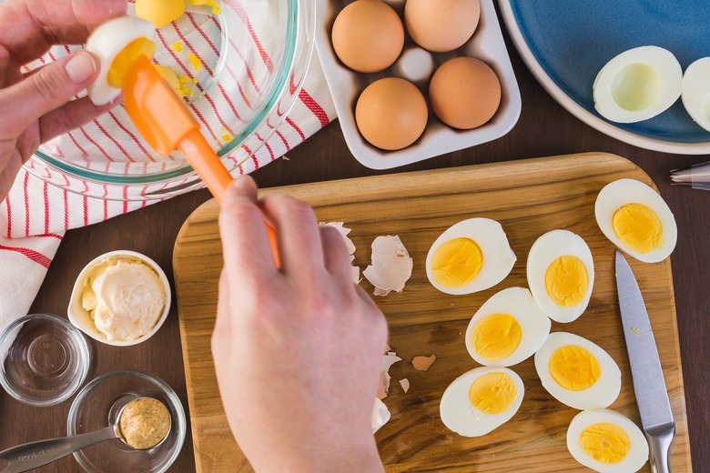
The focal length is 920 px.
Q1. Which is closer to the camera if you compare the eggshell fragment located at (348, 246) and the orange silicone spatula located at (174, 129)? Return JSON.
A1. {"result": "orange silicone spatula"}

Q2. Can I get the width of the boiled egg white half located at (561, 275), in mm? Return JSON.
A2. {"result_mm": 41}

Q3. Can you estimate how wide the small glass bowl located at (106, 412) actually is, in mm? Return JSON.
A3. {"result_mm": 73}

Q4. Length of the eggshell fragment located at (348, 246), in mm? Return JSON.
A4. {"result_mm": 39}

